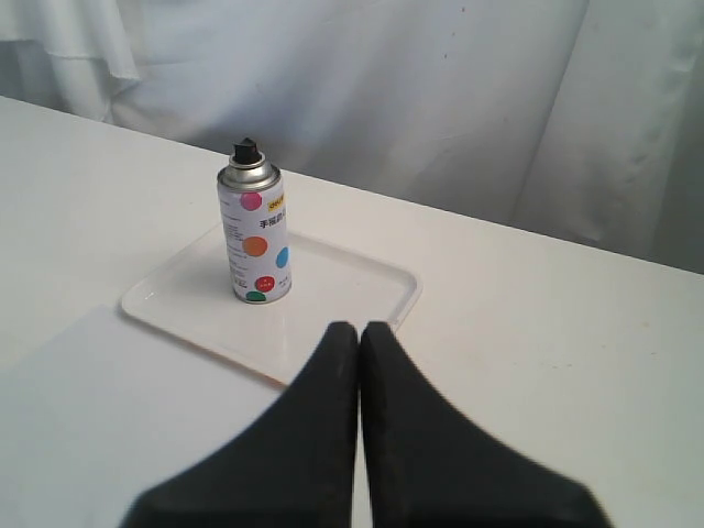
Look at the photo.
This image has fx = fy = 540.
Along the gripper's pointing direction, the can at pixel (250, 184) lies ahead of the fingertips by 34.8 cm.
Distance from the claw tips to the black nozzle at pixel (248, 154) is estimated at 37.2 cm.
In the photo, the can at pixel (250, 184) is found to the left of the gripper.
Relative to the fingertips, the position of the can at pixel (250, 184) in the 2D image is higher.
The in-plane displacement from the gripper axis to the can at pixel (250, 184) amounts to 8.3 cm left and 4.3 cm down.
